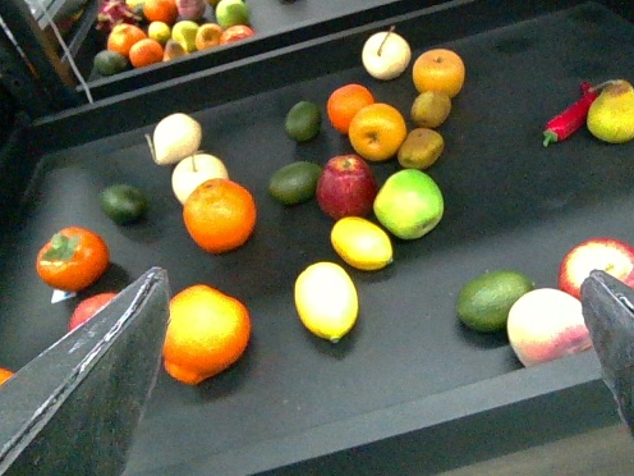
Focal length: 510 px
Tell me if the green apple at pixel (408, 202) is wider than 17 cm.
Nope.
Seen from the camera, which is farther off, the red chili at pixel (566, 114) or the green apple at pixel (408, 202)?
The red chili is deeper.
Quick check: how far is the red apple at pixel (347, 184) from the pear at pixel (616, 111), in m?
Just about 0.367 m.
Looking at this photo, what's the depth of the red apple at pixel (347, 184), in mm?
Roughly 652 mm.
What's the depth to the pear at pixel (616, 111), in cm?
It's about 66.2 cm away.
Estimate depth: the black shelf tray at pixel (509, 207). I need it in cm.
I'd estimate 64.8 cm.
